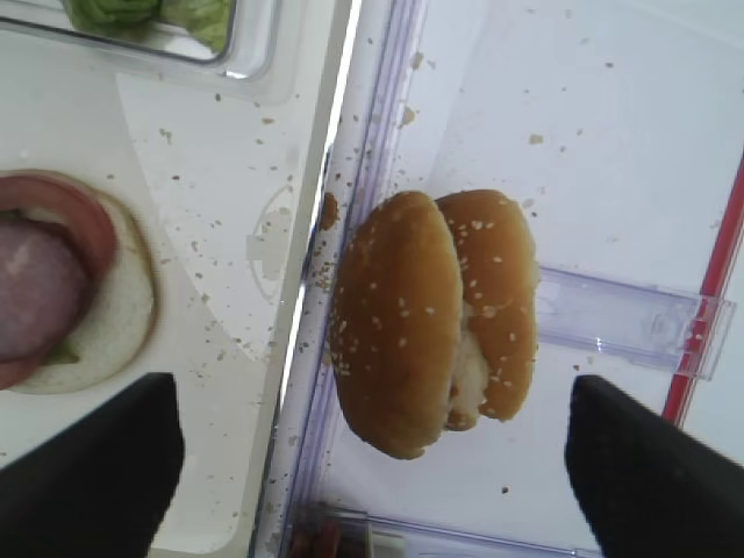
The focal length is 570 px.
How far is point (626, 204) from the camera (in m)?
0.255
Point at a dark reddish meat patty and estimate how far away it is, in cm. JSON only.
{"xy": [44, 284], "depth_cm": 21.3}
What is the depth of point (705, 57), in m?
0.246
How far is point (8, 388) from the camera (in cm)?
24.9
